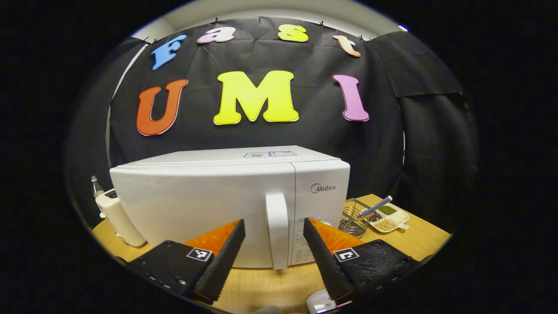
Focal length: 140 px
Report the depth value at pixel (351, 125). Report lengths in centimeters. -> 55.8 centimetres
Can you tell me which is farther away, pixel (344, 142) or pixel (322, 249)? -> pixel (344, 142)
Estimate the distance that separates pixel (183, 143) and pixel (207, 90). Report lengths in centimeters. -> 26.4 centimetres
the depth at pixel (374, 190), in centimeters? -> 61.8 centimetres
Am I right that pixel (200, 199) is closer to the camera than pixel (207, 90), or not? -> yes
